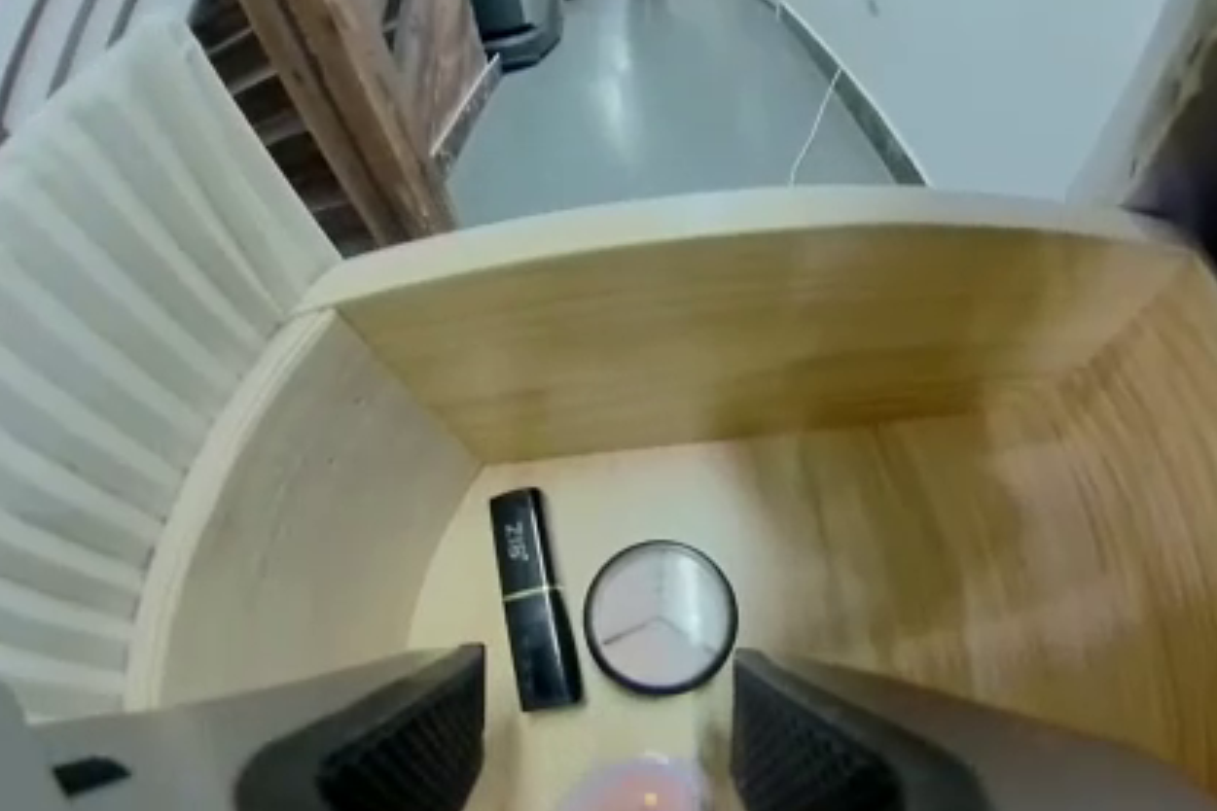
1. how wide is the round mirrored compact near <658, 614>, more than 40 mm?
yes
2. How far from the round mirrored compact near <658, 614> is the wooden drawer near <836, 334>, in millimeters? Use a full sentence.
The Euclidean distance from the wooden drawer near <836, 334> to the round mirrored compact near <658, 614> measures 104 mm.
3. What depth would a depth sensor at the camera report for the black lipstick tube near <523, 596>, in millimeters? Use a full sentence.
Relative to the camera, the black lipstick tube near <523, 596> sits at a depth of 146 mm.
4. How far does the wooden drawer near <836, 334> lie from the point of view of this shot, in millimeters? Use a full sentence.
The picture puts the wooden drawer near <836, 334> at a depth of 117 mm.
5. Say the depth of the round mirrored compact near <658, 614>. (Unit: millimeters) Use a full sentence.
Relative to the camera, the round mirrored compact near <658, 614> sits at a depth of 140 mm.
